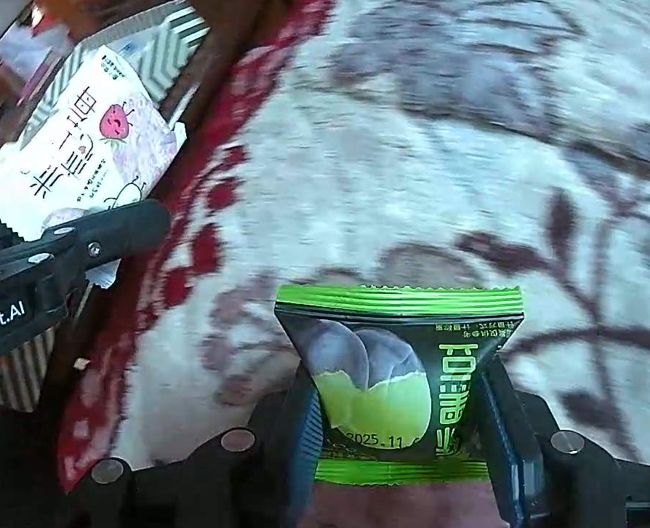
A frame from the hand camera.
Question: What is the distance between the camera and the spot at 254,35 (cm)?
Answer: About 33.0 cm.

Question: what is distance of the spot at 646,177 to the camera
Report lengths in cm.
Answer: About 14.8 cm.

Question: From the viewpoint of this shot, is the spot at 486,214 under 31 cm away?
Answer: Yes.

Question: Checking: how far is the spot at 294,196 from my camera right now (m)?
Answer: About 0.224 m.

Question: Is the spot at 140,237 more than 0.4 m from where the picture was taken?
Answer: No.

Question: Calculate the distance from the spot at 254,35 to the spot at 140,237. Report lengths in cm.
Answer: About 24.0 cm.

